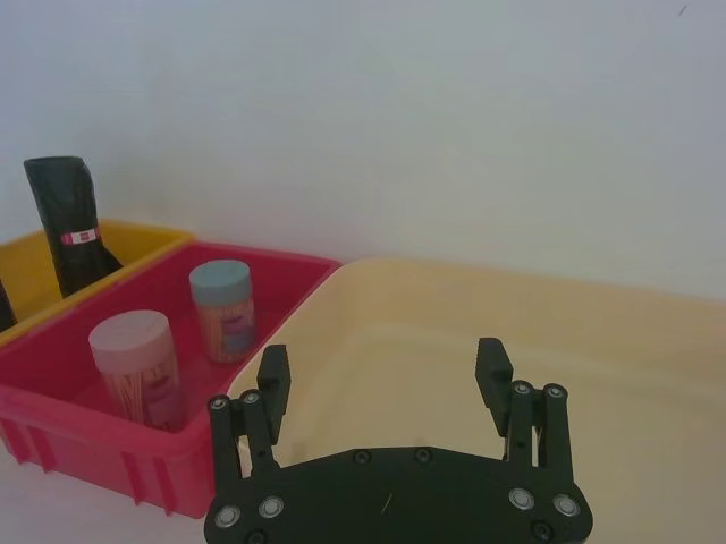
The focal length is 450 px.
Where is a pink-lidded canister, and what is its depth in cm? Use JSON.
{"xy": [132, 345], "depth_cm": 28.1}
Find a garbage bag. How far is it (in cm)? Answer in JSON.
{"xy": [61, 184], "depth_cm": 39.4}
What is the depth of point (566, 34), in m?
0.301
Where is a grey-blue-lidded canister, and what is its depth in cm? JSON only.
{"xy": [220, 283], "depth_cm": 35.6}
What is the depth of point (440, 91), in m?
0.349
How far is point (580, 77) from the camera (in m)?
0.309
